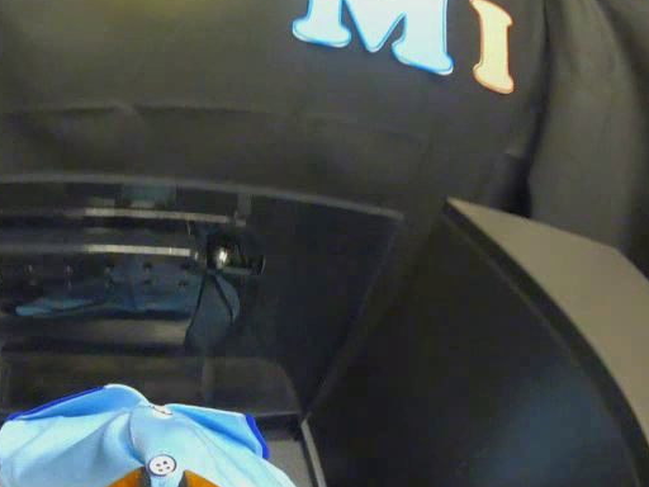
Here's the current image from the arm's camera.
When you look at this picture and think about how far things are from the camera, which would you say is nearer, the button at column 161, row 464 or point column 418, row 66?
button at column 161, row 464
Guess how far point column 415, row 131 is from the lens. In metres, please. Just the number.
0.879
Of point column 70, row 160 and point column 392, row 159, which lies nearer to the camera?
point column 70, row 160
Under 2 m from the camera, point column 391, row 151? Answer yes or no.
Yes
